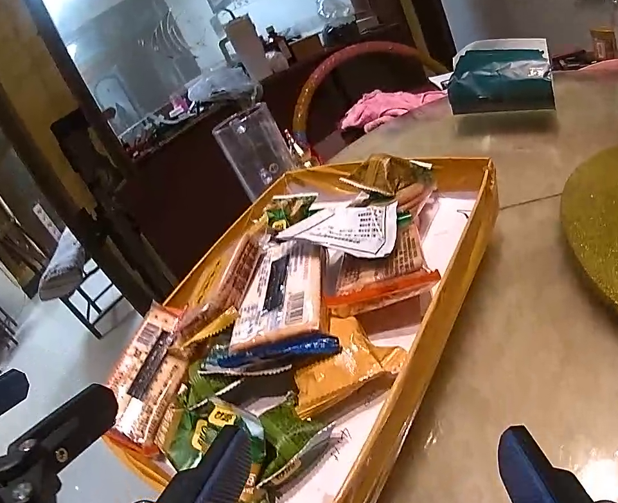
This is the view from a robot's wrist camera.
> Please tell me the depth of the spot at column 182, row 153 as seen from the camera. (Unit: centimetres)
120.1
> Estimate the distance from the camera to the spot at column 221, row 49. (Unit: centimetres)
128.9
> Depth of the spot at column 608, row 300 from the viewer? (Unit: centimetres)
20.3
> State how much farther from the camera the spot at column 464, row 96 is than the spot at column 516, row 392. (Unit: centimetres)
25.6
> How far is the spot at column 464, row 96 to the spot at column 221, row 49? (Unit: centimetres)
111.6
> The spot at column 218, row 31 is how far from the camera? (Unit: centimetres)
128.0
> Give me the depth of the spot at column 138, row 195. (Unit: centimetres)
117.0
